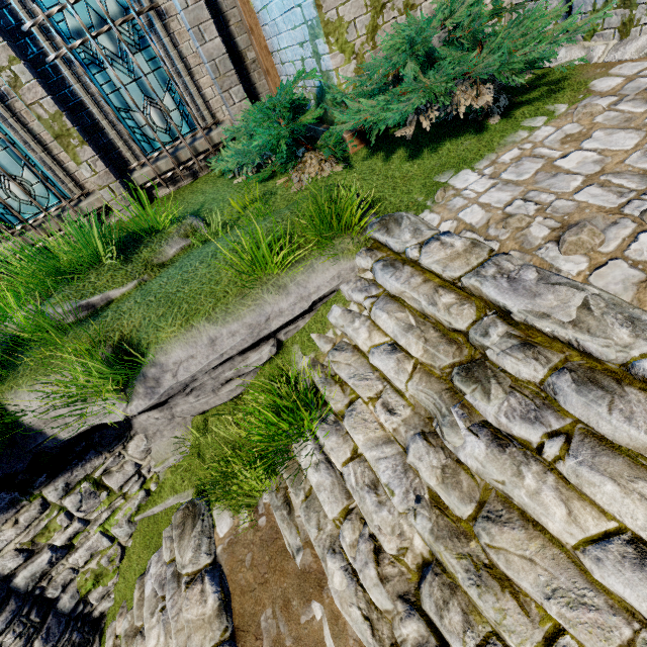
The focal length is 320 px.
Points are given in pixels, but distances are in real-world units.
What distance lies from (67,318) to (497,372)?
15.9 feet

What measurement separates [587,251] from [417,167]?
2.55 meters

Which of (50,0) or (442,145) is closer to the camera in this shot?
(442,145)

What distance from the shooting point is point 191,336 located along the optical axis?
3.63m

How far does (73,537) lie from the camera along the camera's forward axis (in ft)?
15.4

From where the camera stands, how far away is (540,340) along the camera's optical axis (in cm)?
242

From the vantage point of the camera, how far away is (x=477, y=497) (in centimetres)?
241

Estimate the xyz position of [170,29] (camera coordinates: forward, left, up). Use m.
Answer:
(5.75, 2.72, 5.22)

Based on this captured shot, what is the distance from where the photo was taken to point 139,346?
3.77 m

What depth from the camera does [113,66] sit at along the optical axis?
5.79m

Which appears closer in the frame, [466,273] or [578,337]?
[578,337]

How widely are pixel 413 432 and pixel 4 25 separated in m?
8.33

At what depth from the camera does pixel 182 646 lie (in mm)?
3545

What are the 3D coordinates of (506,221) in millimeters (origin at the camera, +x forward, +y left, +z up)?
(2957, -1677, 929)

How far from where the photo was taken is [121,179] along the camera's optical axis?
657cm

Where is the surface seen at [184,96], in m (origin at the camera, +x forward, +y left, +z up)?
(6.39, 2.74, 4.48)

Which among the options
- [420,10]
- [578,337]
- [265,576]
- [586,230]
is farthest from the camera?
[420,10]

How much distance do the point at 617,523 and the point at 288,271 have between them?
3415 mm

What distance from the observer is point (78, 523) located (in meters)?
4.66

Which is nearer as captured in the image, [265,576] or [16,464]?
[265,576]

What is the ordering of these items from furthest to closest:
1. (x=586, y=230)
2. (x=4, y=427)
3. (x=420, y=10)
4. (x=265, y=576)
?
(x=420, y=10) → (x=4, y=427) → (x=265, y=576) → (x=586, y=230)

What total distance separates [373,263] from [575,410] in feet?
7.67

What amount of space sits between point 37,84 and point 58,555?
7.24m
